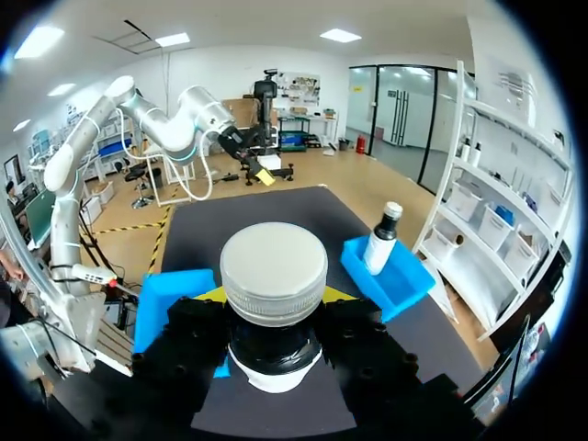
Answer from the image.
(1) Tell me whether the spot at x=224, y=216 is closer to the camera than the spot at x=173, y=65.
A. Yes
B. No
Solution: A.
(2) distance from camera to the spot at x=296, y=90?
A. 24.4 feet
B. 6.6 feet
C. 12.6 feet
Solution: C.
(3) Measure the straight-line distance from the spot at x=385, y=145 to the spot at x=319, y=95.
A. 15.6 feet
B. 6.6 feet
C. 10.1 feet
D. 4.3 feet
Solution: B.
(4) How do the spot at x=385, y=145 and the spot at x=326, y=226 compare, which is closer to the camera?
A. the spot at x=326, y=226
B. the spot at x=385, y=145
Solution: A.
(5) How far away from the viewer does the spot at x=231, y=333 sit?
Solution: 0.3 feet
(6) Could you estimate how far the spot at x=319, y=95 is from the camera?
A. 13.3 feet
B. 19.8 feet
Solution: A.
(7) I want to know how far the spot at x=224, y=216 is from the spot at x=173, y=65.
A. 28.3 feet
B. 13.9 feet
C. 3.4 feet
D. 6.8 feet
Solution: B.
